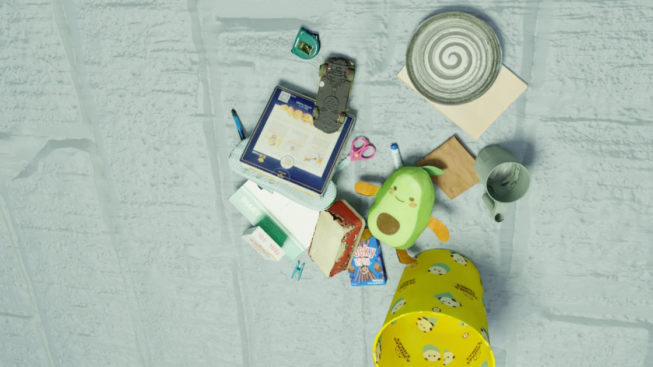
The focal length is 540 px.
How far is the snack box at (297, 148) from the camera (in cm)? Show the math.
Edges: (257, 123), (339, 159)
Physical size across the line of sight ~ 18.4 cm
Size in the image = sqrt((339 - 257)**2 + (159 - 123)**2) = 90 px
Distance from the camera = focal length * physical size / size in the image = 540 * 18.4 / 90 = 110.4 cm
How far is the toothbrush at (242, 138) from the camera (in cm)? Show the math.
Edges: (233, 108), (260, 188)
Physical size across the line of sight ~ 18.7 cm
Size in the image = sqrt((260 - 233)**2 + (188 - 108)**2) = 84 px
Distance from the camera = focal length * physical size / size in the image = 540 * 18.7 / 84 = 120.2 cm
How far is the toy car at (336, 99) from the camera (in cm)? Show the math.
Edges: (340, 57), (325, 133)
Physical size across the line of sight ~ 15.5 cm
Size in the image = sqrt((340 - 325)**2 + (133 - 57)**2) = 77 px
Distance from the camera = focal length * physical size / size in the image = 540 * 15.5 / 77 = 108.7 cm
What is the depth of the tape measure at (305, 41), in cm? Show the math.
Edges: (312, 32), (301, 58)
Physical size across the line of sight ~ 5.7 cm
Size in the image = sqrt((312 - 301)**2 + (58 - 32)**2) = 28 px
Distance from the camera = focal length * physical size / size in the image = 540 * 5.7 / 28 = 109.9 cm
